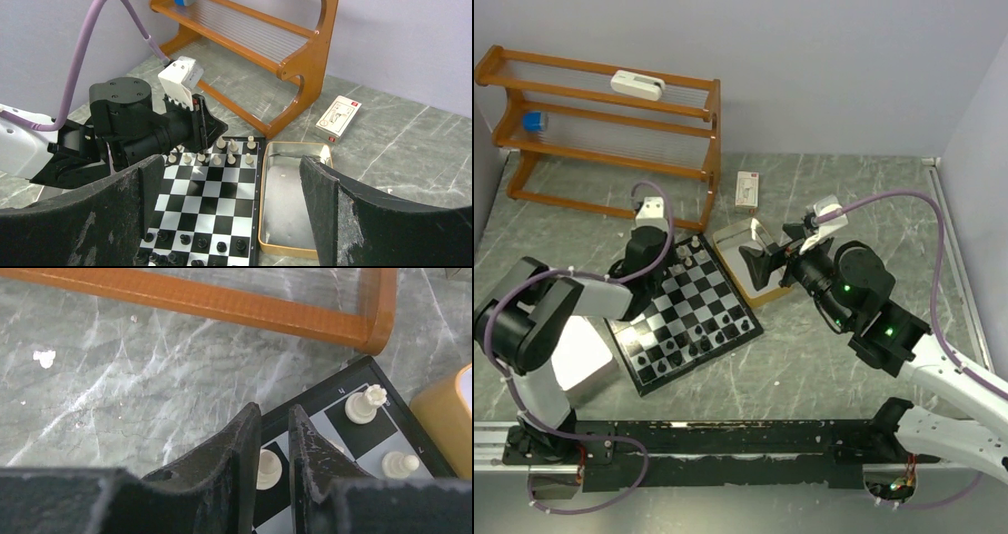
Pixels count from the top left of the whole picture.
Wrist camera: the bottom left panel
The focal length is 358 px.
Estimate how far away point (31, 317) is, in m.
0.212
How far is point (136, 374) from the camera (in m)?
0.209
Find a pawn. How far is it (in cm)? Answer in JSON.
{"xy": [268, 468], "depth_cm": 18.2}
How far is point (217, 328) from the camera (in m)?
0.227
